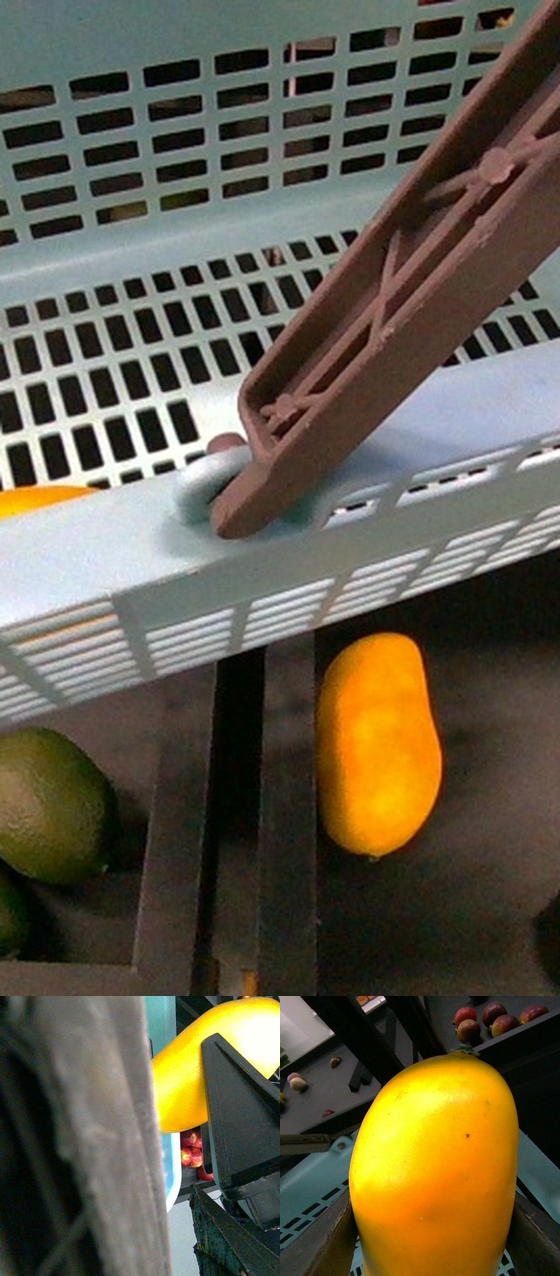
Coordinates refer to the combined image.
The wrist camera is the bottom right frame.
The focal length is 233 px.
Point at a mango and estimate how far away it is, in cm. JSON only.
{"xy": [436, 1166], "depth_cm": 6.4}
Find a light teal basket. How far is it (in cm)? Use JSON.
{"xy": [282, 1197], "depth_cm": 23.9}
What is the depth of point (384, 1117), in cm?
7.1
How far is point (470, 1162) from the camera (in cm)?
6.5
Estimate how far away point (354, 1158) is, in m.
0.079
